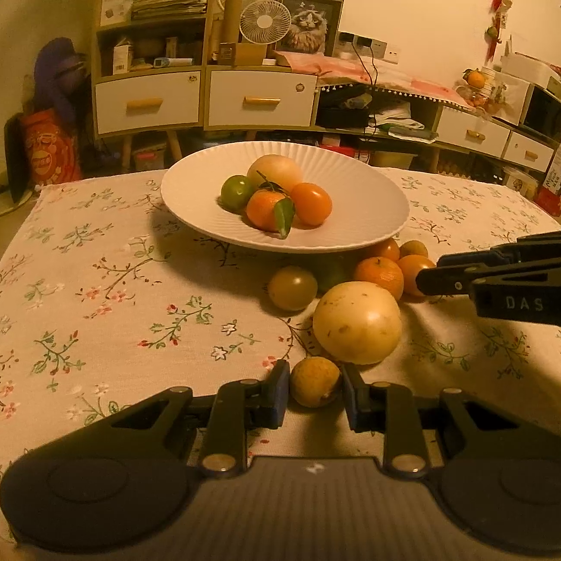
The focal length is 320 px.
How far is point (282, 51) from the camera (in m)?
0.95
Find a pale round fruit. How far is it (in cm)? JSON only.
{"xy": [277, 171], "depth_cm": 25.9}
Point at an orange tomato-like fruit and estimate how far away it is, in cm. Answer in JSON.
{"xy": [310, 203], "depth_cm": 26.2}
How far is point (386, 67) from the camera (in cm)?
107.8
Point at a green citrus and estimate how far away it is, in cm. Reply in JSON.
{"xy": [236, 192], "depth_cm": 24.9}
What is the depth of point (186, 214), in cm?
20.6
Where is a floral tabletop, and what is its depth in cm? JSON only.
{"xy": [87, 302], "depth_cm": 17.6}
